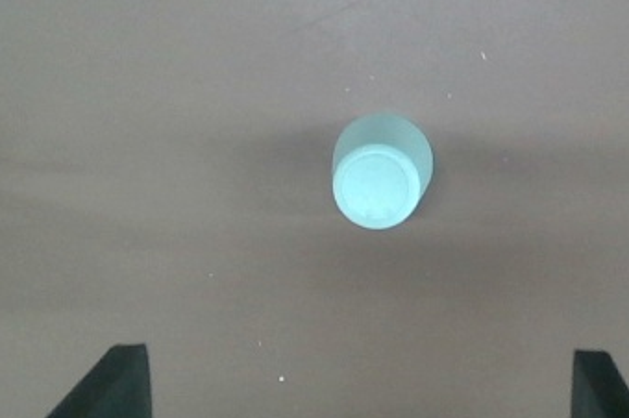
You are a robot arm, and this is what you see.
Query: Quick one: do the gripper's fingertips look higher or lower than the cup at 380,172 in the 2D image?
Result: lower
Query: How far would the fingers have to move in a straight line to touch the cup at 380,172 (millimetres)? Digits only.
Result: 295
